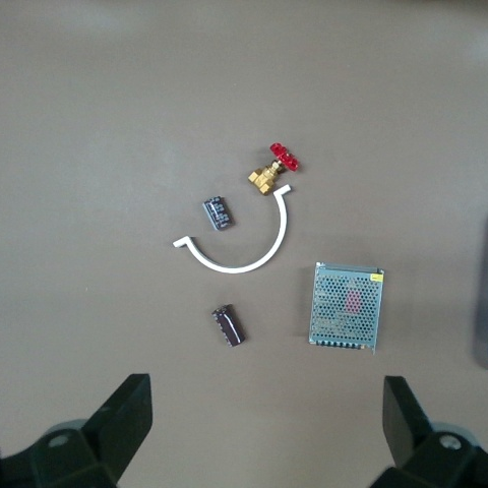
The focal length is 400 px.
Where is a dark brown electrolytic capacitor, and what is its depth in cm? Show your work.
Position in the image: (224, 314)
Edge pixels: (220, 307), (238, 343)
Apparent size = sqrt((238 - 220)**2 + (343 - 307)**2) = 40 px
Actual size ~ 6.3 cm
Distance = focal length * actual size / apparent size = 400 * 6.3 / 40 = 63.0 cm
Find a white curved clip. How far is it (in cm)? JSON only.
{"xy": [185, 241], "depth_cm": 60.4}
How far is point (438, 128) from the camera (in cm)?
60.5
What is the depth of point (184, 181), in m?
0.62
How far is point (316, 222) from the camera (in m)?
0.62
